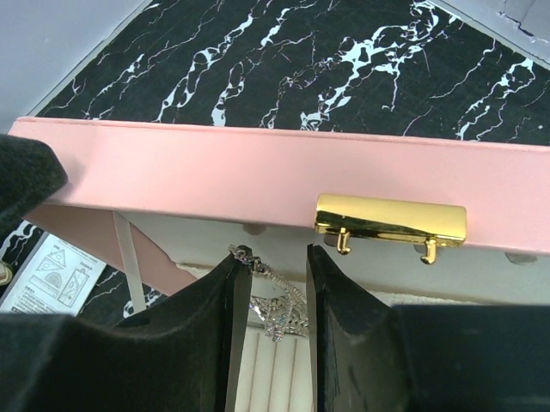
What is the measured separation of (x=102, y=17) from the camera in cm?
47.1

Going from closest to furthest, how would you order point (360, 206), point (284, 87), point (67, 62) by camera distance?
point (360, 206) → point (284, 87) → point (67, 62)

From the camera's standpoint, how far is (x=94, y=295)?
0.361 metres

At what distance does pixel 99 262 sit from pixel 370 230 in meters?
0.346

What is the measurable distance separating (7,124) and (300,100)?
37.0cm

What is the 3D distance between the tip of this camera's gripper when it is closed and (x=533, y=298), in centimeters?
12.1

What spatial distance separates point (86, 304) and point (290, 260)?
0.268 metres

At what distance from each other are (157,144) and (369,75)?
12.25 inches

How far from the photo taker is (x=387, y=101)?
353 mm

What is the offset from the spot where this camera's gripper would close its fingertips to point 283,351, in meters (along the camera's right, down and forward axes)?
(0.005, 0.078, 0.099)

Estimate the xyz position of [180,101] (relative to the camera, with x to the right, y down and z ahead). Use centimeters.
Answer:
(-10.0, -11.1, 40.1)

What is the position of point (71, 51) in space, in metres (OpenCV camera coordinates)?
(-0.243, -0.185, 0.460)

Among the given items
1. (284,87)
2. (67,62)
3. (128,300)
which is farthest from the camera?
(67,62)

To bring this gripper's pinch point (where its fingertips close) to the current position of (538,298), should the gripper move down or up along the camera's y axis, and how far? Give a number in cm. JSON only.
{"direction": "down", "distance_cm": 2.3}

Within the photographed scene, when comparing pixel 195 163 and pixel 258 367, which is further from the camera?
pixel 258 367

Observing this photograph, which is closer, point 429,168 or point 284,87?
point 429,168

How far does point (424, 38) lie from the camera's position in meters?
0.363

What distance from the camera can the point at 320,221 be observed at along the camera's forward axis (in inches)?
3.18

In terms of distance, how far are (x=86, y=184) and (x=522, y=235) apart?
0.350ft

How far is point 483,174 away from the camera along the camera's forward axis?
81mm

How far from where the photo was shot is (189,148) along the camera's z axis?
100 millimetres

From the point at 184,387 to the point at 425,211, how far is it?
0.058m

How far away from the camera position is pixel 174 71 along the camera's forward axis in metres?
0.413

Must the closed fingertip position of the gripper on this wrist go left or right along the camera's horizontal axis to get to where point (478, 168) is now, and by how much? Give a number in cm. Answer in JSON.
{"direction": "right", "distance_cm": 4.5}

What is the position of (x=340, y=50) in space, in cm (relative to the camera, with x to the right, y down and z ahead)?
(6.8, -16.0, 37.8)

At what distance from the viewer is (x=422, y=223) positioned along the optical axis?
76 millimetres
